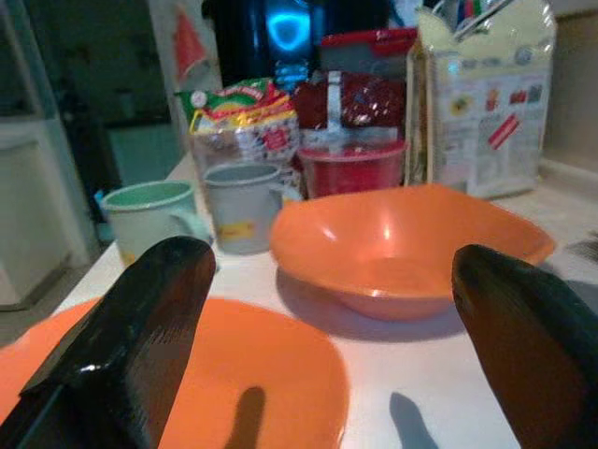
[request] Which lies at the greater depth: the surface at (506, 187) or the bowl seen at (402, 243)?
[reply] the surface at (506, 187)
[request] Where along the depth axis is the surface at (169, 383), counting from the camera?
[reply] 75 mm
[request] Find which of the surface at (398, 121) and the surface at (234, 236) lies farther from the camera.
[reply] the surface at (398, 121)
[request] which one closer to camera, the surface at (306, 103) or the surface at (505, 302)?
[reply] the surface at (505, 302)
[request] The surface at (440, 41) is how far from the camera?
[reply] 418 mm
